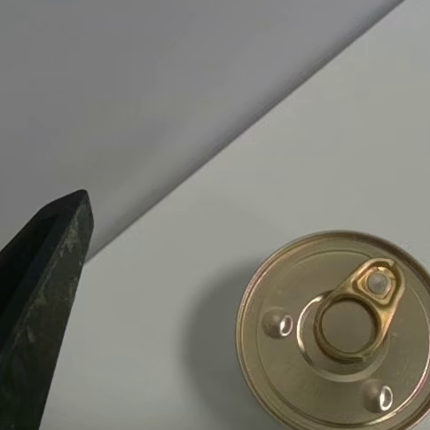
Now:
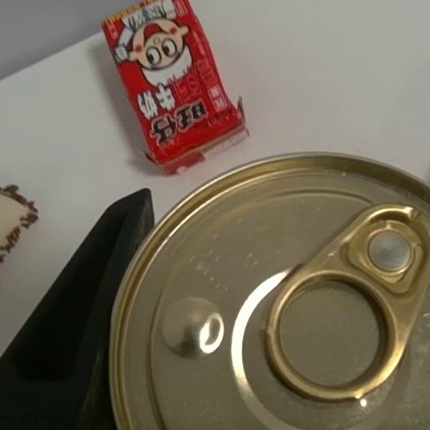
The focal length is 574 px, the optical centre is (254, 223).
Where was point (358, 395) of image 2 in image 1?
moved
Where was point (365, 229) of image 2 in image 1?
moved
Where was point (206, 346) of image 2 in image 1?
moved
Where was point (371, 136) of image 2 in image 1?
out of view
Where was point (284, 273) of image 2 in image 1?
moved
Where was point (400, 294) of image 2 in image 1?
moved
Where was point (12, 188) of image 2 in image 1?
out of view
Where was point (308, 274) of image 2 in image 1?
moved
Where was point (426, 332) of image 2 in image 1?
moved
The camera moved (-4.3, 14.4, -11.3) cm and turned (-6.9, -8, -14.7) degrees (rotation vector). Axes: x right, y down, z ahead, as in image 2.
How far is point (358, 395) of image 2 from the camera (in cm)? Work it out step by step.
In image 1: it moved, so can't triangulate
Depth ≈ 8.0 cm
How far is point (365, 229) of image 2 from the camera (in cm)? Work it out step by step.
In image 1: it moved, so can't triangulate
Depth ≈ 9.3 cm
